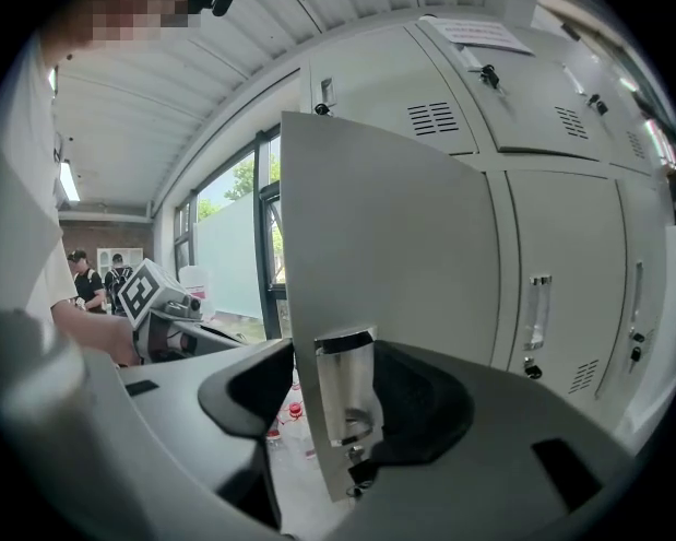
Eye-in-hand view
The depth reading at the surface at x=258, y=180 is one hundred twenty-two centimetres.
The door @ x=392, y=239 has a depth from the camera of ten centimetres.
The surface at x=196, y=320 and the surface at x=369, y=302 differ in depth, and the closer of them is the surface at x=369, y=302.
